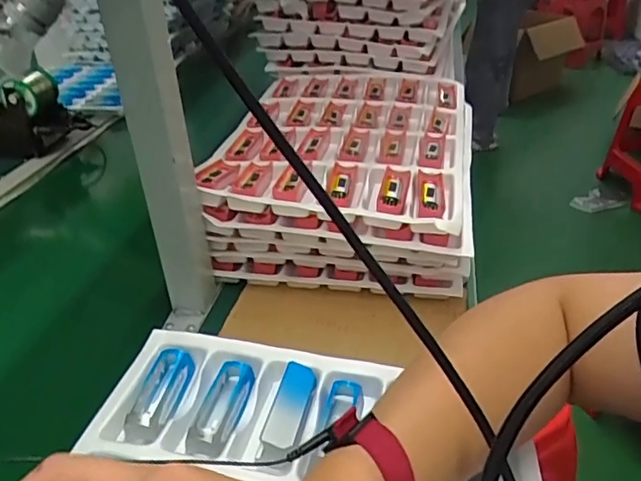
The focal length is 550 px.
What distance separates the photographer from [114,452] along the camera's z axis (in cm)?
38.2

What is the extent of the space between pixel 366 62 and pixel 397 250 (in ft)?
1.670

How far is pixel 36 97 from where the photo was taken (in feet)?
3.317

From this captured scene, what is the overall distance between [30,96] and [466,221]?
2.793 feet

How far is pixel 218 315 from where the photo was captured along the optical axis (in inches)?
26.81

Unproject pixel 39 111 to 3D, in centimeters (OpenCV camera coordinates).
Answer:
(-52.5, -24.1, 102.1)

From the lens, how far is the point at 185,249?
61.2 centimetres

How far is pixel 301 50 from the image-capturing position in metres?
0.985

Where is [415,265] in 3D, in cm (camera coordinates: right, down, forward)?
(10.5, 2.7, 60.3)

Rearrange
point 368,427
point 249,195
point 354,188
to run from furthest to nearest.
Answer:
1. point 354,188
2. point 249,195
3. point 368,427

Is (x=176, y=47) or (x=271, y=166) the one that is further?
(x=176, y=47)

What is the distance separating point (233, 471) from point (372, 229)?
0.280 m

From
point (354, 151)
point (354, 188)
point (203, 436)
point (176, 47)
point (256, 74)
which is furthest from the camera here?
point (176, 47)

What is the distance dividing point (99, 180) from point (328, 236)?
0.783 meters

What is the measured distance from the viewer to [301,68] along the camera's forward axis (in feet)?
3.241

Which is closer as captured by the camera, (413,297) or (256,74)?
(413,297)

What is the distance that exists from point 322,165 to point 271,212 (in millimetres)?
113

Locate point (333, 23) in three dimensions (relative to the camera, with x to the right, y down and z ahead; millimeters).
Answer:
(23, -381, 961)

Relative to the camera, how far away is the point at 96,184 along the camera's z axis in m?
1.186

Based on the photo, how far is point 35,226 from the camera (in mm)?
1139

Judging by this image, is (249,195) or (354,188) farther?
(354,188)

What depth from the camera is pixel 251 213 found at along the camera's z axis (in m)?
0.600

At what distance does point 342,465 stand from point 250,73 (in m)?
0.916
